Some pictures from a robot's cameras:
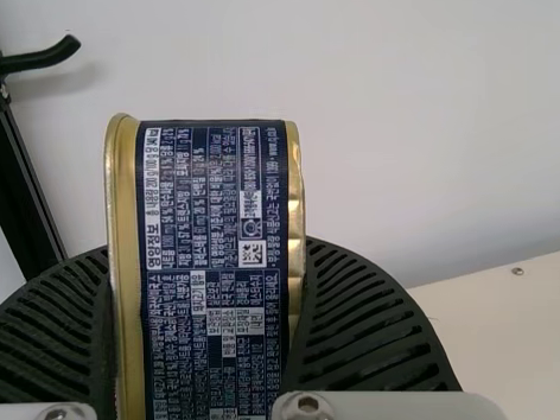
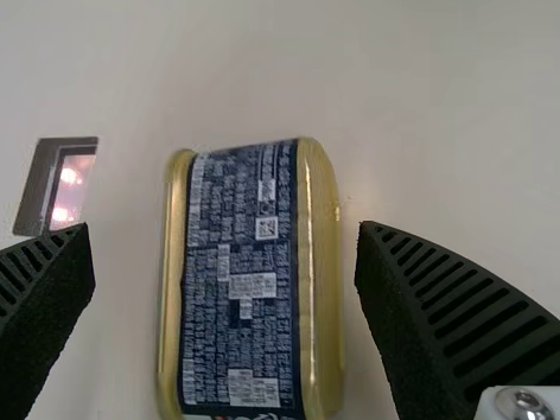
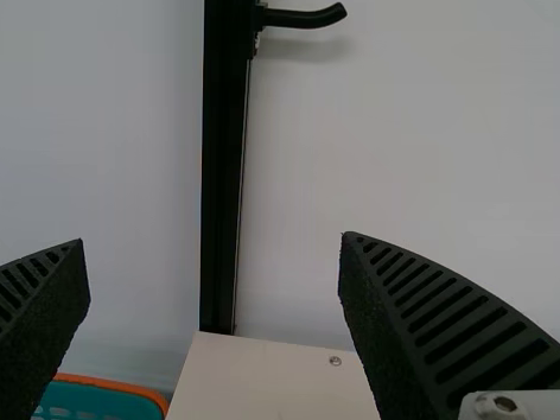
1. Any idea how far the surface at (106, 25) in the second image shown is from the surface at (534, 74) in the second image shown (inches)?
roughly 9.7 in
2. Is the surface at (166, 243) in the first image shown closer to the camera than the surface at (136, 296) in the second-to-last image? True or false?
true
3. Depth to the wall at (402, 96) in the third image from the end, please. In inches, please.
roughly 22.0 in
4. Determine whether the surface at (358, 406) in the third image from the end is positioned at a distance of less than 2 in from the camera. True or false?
false
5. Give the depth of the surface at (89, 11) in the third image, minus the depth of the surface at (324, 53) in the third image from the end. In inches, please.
-2.9 in
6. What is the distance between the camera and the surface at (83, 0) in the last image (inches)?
roughly 17.2 in
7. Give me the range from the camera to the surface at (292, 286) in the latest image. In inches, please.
roughly 22.8 in
